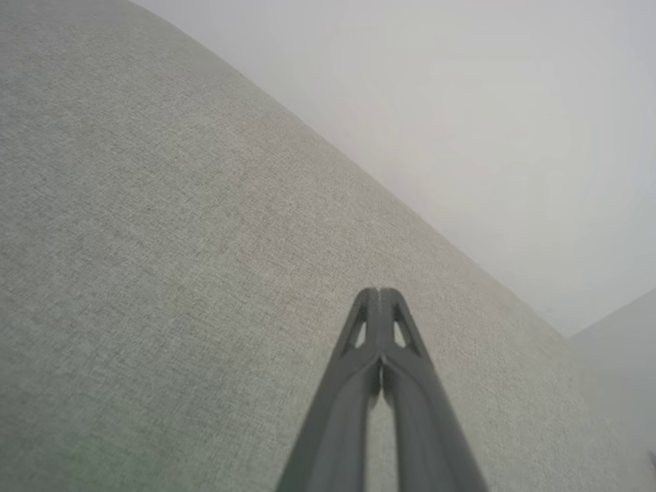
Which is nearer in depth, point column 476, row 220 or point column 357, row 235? Out of point column 476, row 220 and point column 357, row 235, closest to the camera is point column 357, row 235.
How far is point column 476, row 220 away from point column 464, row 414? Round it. Point column 464, row 414 lies at a distance from point column 476, row 220 of about 49 centimetres.
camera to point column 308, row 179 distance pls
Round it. From the lens, point column 308, row 179 is about 35 centimetres away.
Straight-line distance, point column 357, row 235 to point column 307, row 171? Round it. The direct distance between point column 357, row 235 and point column 307, row 171 works out to 8 centimetres.
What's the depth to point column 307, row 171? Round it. The estimated depth of point column 307, row 171 from the camera is 36 centimetres.
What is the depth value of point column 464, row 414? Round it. The scene depth at point column 464, row 414 is 26 centimetres.
